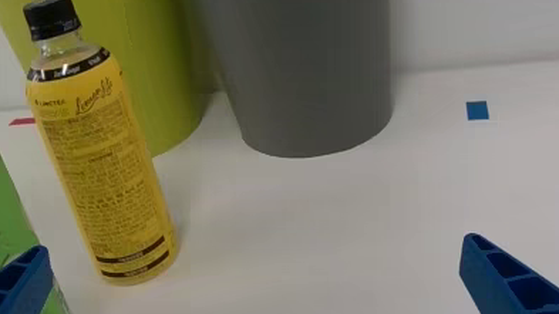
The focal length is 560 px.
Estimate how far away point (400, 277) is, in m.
0.358
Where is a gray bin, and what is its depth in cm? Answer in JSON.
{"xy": [295, 24], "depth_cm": 45.5}
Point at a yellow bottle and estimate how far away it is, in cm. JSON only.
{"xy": [96, 165], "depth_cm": 36.1}
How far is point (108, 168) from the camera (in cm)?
36.5
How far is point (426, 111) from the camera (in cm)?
54.9
